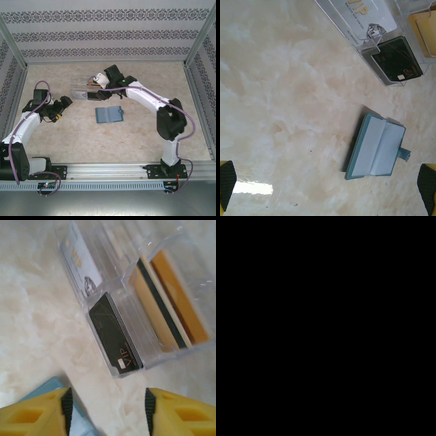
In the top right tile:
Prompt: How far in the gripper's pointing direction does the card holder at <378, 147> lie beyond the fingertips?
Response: 0.189 meters more.

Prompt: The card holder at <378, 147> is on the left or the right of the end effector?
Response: The answer is right.

